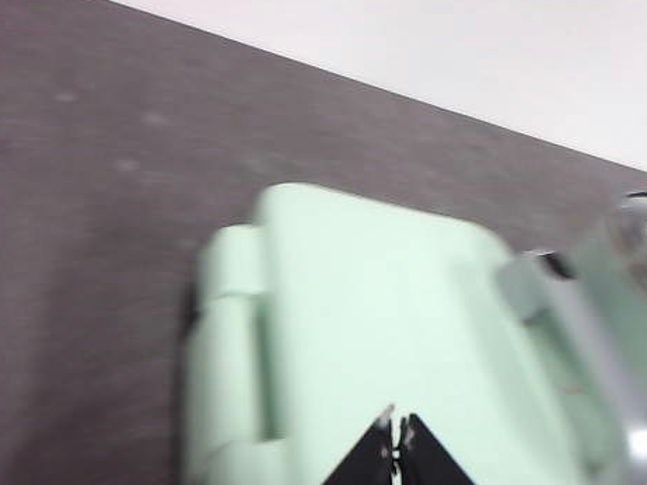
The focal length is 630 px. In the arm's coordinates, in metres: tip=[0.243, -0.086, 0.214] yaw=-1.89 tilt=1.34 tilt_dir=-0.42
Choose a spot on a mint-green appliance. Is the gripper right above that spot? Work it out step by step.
Mint-green appliance: at (559, 373)
Going straight down, the gripper lands: below the picture
Error right in the picture ≈ 0.124 m
Error up in the picture ≈ 0.151 m
Picture right, in the arm's axes = (cos(yaw), sin(yaw)) = (cos(-1.89), sin(-1.89)) = (-0.314, -0.949)
Picture up, in the arm's axes = (-sin(yaw), cos(yaw)) = (0.949, -0.314)
Move = error right · picture right + error up · picture up = 0.124 · (-0.314, -0.949) + 0.151 · (0.949, -0.314) = (0.104, -0.165) m
Target = tip + move = (0.243, -0.086) + (0.104, -0.165) = (0.347, -0.251) m
Length of the move = √(0.104² + (-0.165)²) = 0.195 m
Lined up (within 0.02 m)? 0.195 ≥ 0.02, so no
